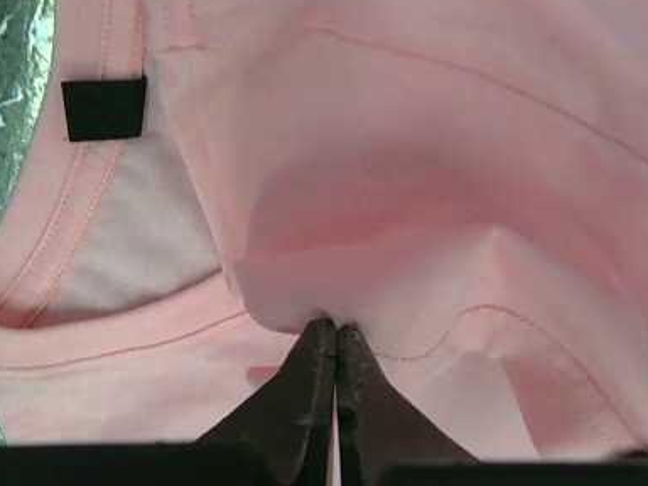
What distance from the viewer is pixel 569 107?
0.20 metres

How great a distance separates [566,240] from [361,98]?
85 mm

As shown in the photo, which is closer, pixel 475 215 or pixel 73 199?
pixel 73 199

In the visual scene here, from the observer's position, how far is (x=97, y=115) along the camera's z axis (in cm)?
17.5

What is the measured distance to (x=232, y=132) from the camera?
7.34 inches

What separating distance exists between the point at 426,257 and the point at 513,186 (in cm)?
3.7

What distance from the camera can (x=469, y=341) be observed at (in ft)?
0.72

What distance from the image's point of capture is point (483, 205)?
0.676 feet

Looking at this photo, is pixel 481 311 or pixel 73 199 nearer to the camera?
pixel 73 199

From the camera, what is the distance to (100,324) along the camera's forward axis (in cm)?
20.2

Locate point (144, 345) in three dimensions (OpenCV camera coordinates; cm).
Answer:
(-5.6, 3.2, 20.9)

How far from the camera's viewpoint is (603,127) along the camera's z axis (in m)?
0.20

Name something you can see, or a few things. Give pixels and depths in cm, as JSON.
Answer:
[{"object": "pink t-shirt", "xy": [480, 98], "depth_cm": 19.3}]

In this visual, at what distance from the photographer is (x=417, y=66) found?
187mm

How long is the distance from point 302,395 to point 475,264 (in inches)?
4.76

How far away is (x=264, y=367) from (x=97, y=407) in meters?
0.06

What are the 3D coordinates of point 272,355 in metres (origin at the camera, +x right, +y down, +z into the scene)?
(-0.017, 0.037, 0.217)
